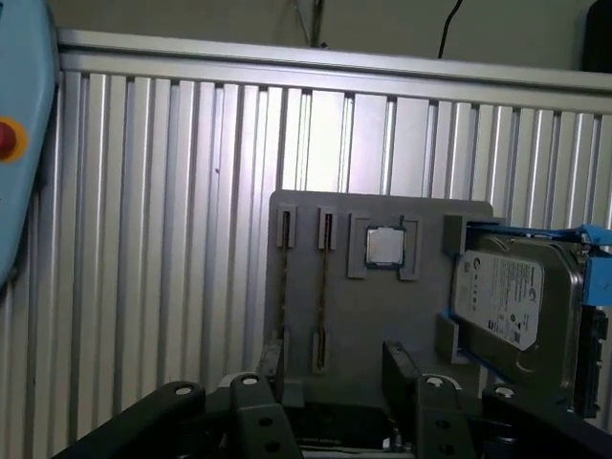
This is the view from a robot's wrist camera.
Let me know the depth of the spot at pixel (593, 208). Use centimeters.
36.1 cm

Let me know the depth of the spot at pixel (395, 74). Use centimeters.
34.7 cm

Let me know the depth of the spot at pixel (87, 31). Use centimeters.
33.0 cm

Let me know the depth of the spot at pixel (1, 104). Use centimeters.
30.2 cm

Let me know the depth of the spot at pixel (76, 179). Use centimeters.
34.0 cm

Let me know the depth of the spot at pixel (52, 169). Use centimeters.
33.8 cm

